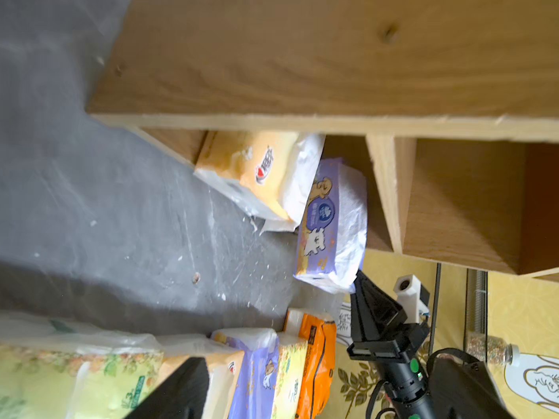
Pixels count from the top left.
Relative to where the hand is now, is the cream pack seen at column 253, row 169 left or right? Left.
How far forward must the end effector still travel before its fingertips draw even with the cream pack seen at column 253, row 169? About 5.2 inches.
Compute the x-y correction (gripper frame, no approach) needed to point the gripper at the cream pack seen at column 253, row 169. 1.8 inches to the left; 1.3 inches up.
